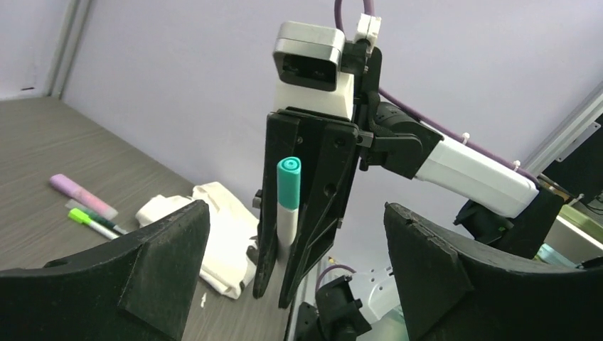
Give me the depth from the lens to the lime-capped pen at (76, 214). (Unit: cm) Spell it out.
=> forty-eight centimetres
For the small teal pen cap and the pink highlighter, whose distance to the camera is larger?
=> the pink highlighter
